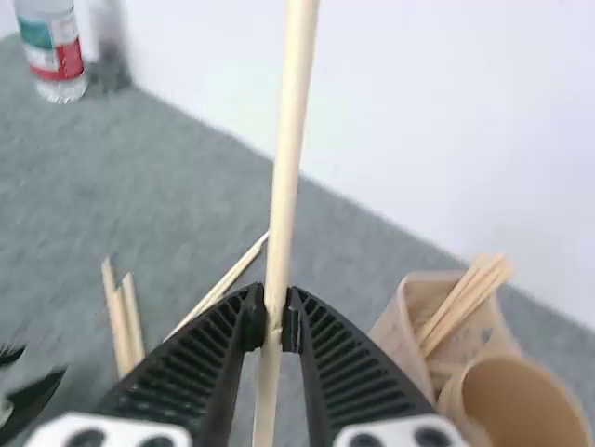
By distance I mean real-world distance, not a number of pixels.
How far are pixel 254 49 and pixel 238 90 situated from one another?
0.06 metres

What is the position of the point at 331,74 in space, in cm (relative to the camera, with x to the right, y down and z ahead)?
(2.7, -16.5, 46.5)

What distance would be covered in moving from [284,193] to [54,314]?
0.36 metres

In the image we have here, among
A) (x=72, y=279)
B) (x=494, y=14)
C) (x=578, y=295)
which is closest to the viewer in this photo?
(x=494, y=14)

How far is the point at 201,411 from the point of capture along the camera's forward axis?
8.1 cm

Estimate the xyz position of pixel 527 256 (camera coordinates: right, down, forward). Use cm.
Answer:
(25.8, 3.8, 49.2)

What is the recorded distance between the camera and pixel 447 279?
321 millimetres

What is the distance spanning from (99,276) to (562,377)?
48.5cm

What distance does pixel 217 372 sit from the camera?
0.299 feet

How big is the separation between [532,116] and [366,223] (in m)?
0.21

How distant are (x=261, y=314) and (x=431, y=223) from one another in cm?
44.4

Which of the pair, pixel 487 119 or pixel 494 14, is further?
pixel 487 119

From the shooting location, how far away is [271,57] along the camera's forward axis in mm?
477

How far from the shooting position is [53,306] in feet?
1.26

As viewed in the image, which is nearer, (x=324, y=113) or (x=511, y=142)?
(x=511, y=142)

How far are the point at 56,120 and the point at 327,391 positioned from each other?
0.55 metres

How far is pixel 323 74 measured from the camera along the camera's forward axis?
469 millimetres

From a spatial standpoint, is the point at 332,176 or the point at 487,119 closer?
the point at 487,119

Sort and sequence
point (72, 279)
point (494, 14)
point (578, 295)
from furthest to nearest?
point (578, 295) > point (72, 279) > point (494, 14)

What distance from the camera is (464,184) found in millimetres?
472

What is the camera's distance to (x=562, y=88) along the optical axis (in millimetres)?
362

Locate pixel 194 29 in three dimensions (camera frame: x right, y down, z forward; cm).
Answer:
(-13.3, -23.2, 50.2)

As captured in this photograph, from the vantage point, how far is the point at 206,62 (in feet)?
1.73
